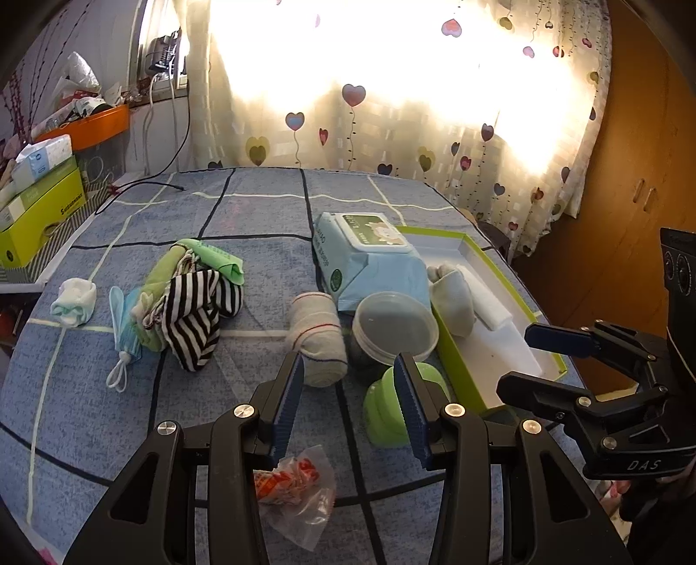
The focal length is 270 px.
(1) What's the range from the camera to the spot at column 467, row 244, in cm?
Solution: 41.0 centimetres.
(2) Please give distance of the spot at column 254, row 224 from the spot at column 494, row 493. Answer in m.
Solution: 0.442 metres.
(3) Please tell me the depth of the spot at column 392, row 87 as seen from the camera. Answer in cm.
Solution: 54.0 centimetres.
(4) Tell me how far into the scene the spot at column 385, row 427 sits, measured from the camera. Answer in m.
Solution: 0.159 metres.
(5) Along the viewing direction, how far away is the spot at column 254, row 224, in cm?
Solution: 37.6 centimetres.
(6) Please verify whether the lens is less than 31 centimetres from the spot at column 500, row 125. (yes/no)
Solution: No.
